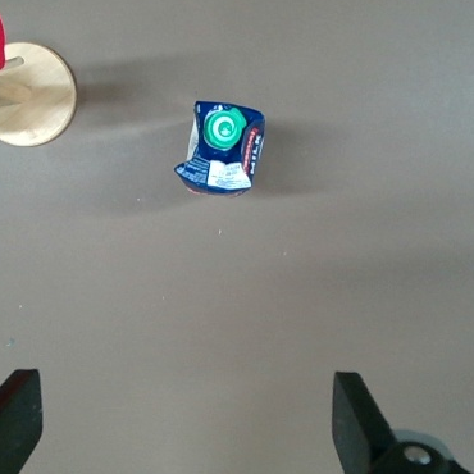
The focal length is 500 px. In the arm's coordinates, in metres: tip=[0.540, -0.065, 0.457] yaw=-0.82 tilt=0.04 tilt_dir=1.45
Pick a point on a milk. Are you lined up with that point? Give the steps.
Milk: pixel (224, 149)
Spot straight below the gripper: (219, 241)
Error right in the image ~ 0.011 m
Error up in the image ~ 0.102 m
Image right, in the arm's axes = (cos(yaw), sin(yaw)) = (cos(-0.82), sin(-0.82)) = (0.682, -0.731)
Image up, in the arm's axes = (-sin(yaw), cos(yaw)) = (0.731, 0.682)
Move = error right * image right + error up * image up = 0.011 * (0.682, -0.731) + 0.102 * (0.731, 0.682) = (0.082, 0.062) m
Goal = tip + move = (0.540, -0.065) + (0.082, 0.062) = (0.622, -0.003) m
Distance to move = sqrt(0.082**2 + 0.062**2) = 0.103 m
Lined up (within 0.02 m)? 0.103 >= 0.02, so no
